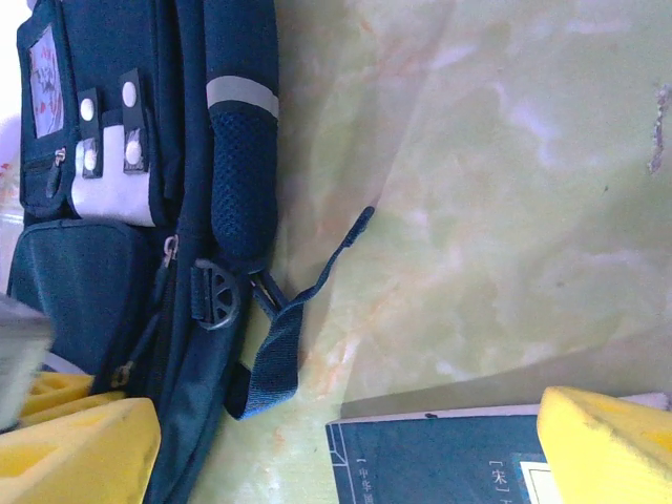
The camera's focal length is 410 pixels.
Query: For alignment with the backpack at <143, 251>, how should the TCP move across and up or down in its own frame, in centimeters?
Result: The gripper should go 11.2cm left and 2.3cm down.
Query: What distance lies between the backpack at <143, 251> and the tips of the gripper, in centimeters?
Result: 17.9cm in a straight line.
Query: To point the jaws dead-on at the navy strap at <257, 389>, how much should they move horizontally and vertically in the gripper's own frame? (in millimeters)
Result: Move the gripper 40mm left and 65mm down.
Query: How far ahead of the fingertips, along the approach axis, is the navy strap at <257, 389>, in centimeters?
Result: Roughly 7.7cm ahead of the tips.
